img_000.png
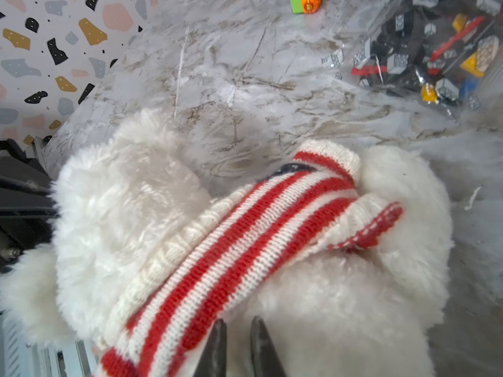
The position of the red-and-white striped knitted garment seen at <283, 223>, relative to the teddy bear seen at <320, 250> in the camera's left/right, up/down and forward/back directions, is 0.015 metres left, 0.011 metres up and 0.002 metres forward.
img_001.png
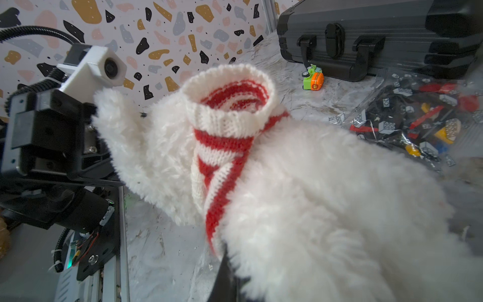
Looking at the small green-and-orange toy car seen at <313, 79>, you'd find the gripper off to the left in this shot.
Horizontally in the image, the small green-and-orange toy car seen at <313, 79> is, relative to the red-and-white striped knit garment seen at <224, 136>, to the right.
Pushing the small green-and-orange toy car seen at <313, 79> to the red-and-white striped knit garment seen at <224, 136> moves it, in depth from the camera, closer
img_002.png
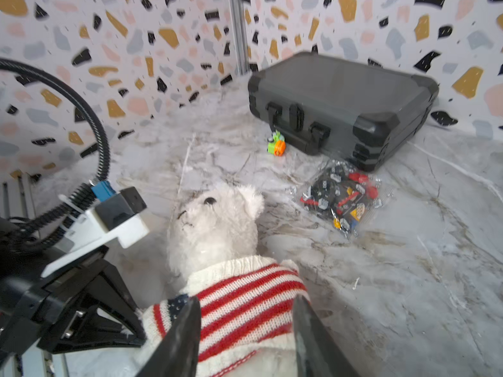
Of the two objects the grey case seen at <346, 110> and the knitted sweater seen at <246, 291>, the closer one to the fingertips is the knitted sweater.
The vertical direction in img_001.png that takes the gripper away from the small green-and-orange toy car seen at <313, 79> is down.
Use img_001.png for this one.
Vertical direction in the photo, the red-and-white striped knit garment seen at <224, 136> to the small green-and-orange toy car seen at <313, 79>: up.
